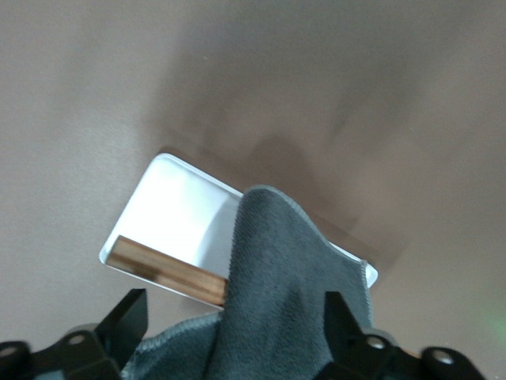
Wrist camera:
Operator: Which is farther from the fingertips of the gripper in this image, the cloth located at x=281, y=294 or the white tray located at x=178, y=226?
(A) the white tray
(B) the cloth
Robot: A
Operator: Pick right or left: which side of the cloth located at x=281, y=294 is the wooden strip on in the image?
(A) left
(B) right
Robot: A
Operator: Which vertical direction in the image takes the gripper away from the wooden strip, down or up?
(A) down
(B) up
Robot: A
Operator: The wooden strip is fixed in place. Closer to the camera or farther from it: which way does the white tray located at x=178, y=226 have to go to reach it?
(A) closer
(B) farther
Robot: A
